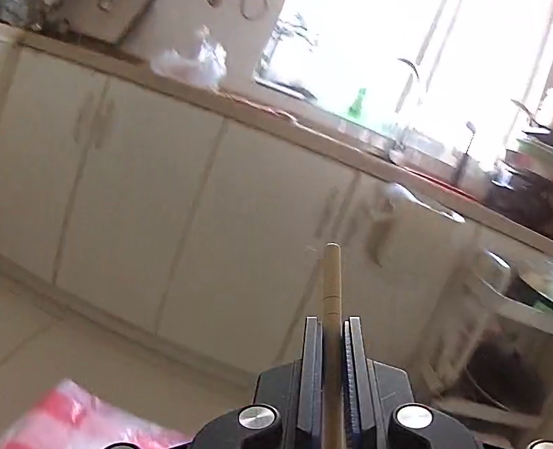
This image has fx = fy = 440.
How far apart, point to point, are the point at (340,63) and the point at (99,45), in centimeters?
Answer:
Approx. 95.3 centimeters.
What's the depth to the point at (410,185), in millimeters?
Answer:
Approx. 1102 millimeters.
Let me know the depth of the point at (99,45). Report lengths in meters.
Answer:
Approx. 1.486 meters.
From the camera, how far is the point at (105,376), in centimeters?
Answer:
Approx. 110.6 centimeters.
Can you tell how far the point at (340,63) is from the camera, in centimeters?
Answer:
Approx. 164.3 centimeters.
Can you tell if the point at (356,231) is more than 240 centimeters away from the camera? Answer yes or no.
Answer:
No.
